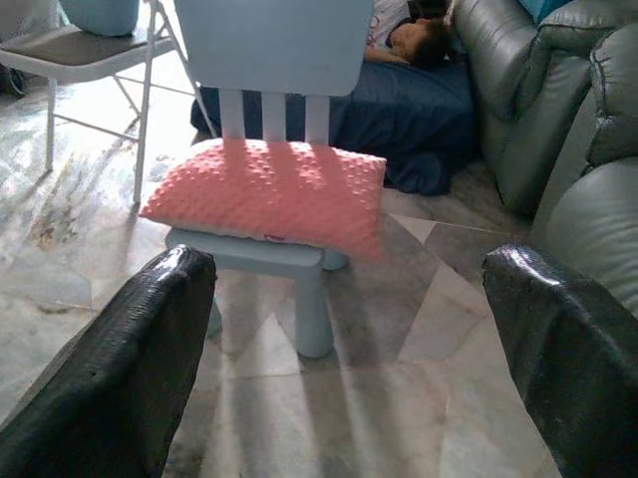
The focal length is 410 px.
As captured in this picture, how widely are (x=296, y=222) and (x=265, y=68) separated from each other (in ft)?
1.00

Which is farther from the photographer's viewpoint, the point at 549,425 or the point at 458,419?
the point at 458,419

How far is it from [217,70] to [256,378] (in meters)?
0.61

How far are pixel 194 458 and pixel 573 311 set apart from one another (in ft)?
2.62

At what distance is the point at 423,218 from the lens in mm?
1133

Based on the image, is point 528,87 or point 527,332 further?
point 528,87

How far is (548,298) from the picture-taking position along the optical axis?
7.3cm

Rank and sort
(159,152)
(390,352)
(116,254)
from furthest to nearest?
(159,152), (116,254), (390,352)

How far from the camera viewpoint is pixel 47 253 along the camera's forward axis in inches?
41.40

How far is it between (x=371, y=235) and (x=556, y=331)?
0.60 metres

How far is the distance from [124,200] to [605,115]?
3.859 ft

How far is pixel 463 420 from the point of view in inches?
30.12

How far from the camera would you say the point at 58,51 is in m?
1.04

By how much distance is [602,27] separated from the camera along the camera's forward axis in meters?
0.75

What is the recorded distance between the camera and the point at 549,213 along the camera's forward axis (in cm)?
84.8

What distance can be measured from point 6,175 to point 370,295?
121.7 cm

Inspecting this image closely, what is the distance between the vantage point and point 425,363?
840 millimetres

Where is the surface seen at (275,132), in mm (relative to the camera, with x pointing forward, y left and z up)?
(806, 90, 203)

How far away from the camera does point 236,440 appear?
2.419ft

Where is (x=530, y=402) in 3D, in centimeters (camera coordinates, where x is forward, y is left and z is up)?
(8.2, -4.3, -3.4)

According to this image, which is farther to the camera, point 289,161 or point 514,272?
point 289,161

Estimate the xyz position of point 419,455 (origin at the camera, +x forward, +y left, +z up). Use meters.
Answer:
(0.722, -0.176, -0.395)

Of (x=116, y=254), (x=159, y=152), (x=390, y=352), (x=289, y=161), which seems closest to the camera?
(x=289, y=161)
